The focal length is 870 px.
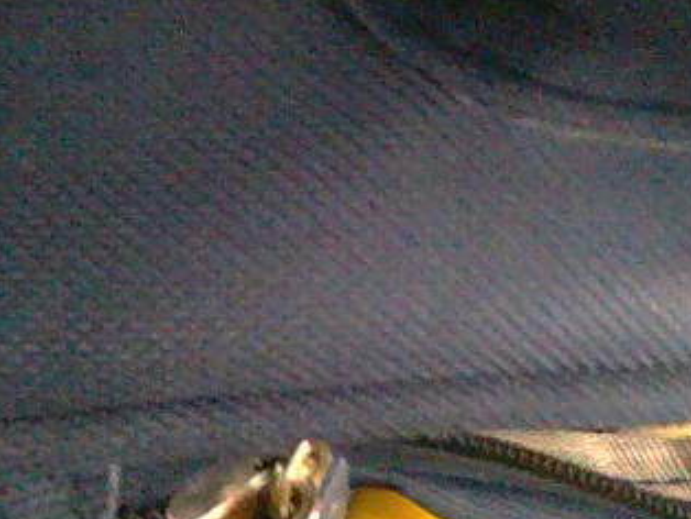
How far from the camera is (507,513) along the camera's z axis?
0.094 meters

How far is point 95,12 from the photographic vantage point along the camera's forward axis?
62mm

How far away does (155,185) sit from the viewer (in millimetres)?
62

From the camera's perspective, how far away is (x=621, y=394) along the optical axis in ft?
0.232

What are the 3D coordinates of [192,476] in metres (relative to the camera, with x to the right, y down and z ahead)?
(-0.012, 0.018, 0.070)

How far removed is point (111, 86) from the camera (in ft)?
0.204

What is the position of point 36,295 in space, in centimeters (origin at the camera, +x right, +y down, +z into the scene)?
(-2.2, 0.3, 6.0)

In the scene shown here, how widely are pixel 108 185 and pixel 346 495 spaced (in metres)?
0.037

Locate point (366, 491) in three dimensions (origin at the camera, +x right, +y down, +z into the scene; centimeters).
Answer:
(0.2, 2.3, 8.9)

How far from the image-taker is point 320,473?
0.075 m

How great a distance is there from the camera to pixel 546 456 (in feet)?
0.290

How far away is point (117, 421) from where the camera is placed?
0.206ft

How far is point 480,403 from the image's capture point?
0.225 feet
